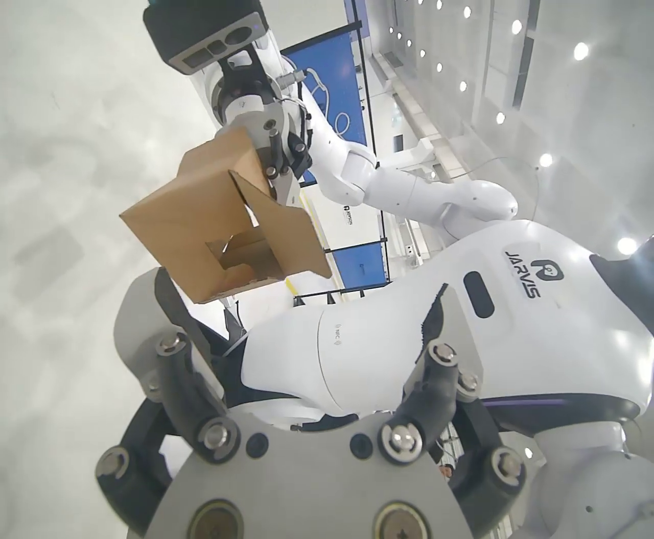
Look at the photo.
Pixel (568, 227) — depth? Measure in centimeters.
Approx. 354.2 centimeters
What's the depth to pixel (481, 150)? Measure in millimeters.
Approx. 4736 millimeters
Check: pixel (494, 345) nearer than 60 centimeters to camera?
Yes
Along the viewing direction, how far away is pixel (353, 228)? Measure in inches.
Approx. 147.0 inches
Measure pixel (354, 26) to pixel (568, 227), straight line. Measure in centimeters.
Approx. 418.1 centimeters
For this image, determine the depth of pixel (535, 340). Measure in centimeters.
Approx. 25.5 centimeters
